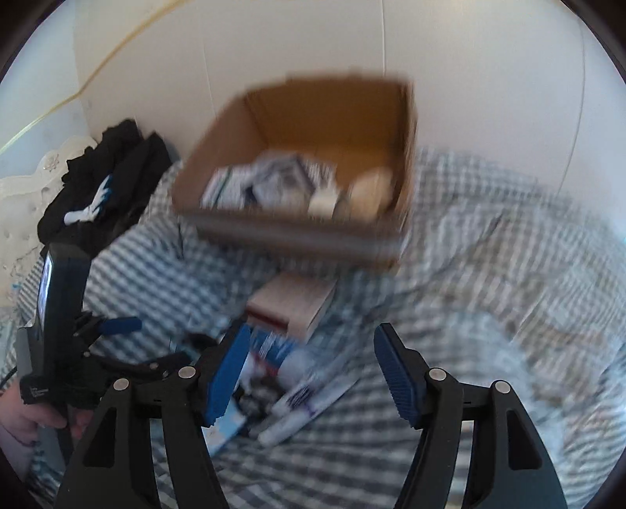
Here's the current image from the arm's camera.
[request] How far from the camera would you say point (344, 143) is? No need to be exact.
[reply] 15 inches
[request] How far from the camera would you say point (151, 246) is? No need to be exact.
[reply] 11 inches
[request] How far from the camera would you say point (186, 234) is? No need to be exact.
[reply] 13 inches
